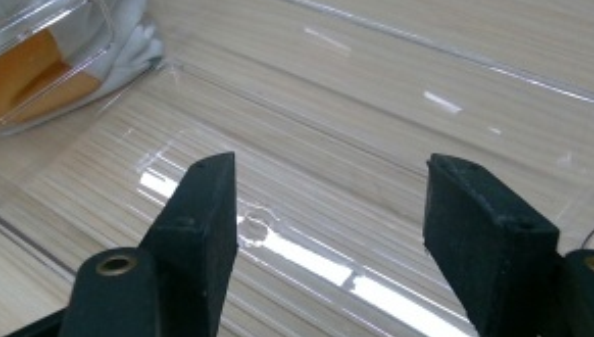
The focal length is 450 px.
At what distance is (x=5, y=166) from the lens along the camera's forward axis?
0.805 ft

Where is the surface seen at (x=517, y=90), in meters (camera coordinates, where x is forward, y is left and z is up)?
(0.283, -0.141, 0.050)

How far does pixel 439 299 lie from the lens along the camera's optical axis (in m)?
0.198

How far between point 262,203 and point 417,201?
3.15 inches

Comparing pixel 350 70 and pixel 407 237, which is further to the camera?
pixel 350 70

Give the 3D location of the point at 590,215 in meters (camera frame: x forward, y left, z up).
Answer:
(0.225, -0.149, -0.024)

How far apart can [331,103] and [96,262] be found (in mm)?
221

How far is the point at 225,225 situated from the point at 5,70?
203 mm

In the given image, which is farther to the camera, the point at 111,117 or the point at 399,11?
the point at 399,11

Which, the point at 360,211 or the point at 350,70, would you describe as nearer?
the point at 360,211

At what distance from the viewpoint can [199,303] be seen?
74 mm

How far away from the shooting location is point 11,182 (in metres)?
0.238

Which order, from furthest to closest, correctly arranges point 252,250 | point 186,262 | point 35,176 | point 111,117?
point 111,117, point 35,176, point 252,250, point 186,262

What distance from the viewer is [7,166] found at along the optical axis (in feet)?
0.805

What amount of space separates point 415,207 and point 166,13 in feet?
0.786

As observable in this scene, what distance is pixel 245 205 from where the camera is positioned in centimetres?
22.9

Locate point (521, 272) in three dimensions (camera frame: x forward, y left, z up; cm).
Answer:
(7.2, -3.6, -1.7)

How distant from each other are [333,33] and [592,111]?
6.87 inches

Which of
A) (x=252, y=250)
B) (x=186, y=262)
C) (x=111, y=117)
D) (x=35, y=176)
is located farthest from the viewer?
(x=111, y=117)

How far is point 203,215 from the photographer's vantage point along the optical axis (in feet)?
0.250

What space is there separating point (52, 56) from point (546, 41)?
323 mm

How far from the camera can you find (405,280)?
8.01 inches

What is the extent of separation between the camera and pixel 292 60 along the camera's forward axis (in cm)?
30.2
